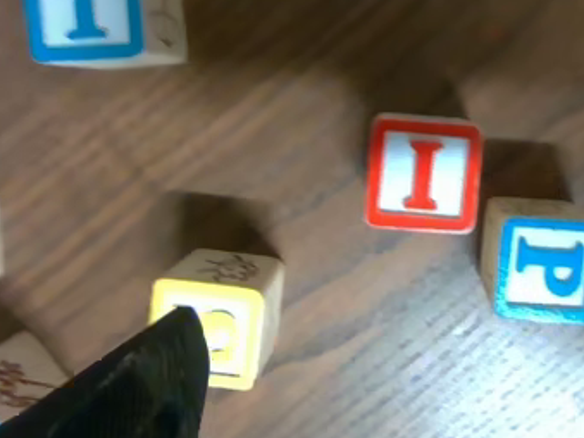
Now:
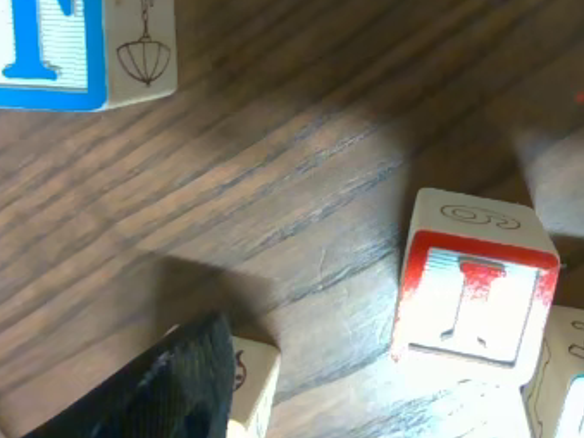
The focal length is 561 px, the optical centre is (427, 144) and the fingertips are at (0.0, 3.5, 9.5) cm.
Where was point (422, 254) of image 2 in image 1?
[381, 140]
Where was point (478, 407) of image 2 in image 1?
[445, 292]
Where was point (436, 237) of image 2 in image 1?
[389, 123]
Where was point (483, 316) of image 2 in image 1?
[432, 182]
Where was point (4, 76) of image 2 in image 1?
[68, 38]
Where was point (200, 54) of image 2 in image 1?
[204, 30]
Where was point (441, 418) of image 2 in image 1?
[418, 305]
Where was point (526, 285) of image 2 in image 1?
[460, 152]
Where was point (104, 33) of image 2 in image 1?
[140, 1]
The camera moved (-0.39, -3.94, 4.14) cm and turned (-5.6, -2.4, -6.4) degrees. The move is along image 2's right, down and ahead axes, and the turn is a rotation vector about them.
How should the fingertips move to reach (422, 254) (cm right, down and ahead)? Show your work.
Match in image 1: (381, 140)
Lens distortion: small
Without the rotation = (381, 140) rotated by (5.6, 2.4, 6.4) degrees = (408, 81)
Shift in y = 81 - 254 = -173 px
Pixels from centre = 81 - 144 = -63 px
Depth = (focal length * move down - pixels from centre * move ahead) / shift = (561 * (-3.94) - (-63) * 4.14) / (-173) = (-2210.34 - (-260.82)) / (-173) = -1949.52 / (-173) = 11.3 cm
Right of the camera = (x - centre x) * depth / focal length = (422 - 427) * 11.3 / 561 = -0.1 cm
Down from the camera = (y - centre y) * depth / focal length = (254 - 144) * 11.3 / 561 = 2.2 cm
Offset = (right, down, depth) - fingertips = (-0.1, 2.2, 11.3) - (0.0, 3.5, 9.5) = (-0.1, -1.3, 1.8) cm
If I closed now, would that point be between the fingertips? no
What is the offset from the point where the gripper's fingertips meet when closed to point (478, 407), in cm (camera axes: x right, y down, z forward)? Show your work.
Match in image 1: (445, 292)
Lens distortion: small
Without the rotation = (445, 292) rotated by (5.6, 2.4, 6.4) degrees = (455, 237)
Shift in y = 237 - 407 = -170 px
Pixels from centre = 237 - 144 = 93 px
Depth = (focal length * move down - pixels from centre * move ahead) / shift = (561 * (-3.94) - 93 * 4.14) / (-170) = (-2210.34 - 385.02) / (-170) = -2595.36 / (-170) = 15.3 cm
Right of the camera = (x - centre x) * depth / focal length = (478 - 427) * 15.3 / 561 = 1.4 cm
Down from the camera = (y - centre y) * depth / focal length = (407 - 144) * 15.3 / 561 = 7.2 cm
Offset = (right, down, depth) - fingertips = (1.4, 7.2, 15.3) - (0.0, 3.5, 9.5) = (1.4, 3.7, 5.8) cm
If I closed now, would that point be between the fingertips? no
